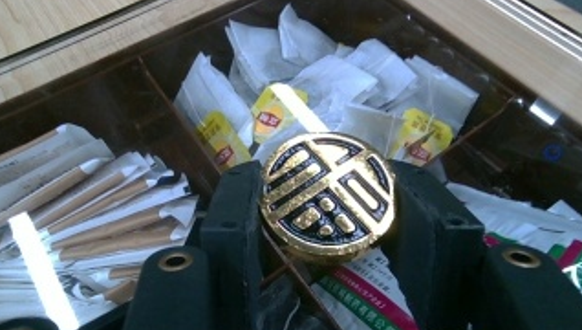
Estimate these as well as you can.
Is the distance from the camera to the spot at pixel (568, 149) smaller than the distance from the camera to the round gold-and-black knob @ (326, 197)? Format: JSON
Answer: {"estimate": false}
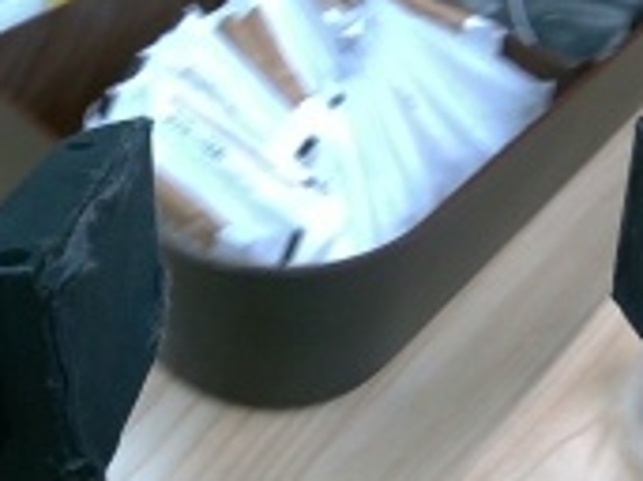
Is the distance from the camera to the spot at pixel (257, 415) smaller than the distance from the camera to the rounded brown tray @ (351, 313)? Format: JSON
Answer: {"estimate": false}
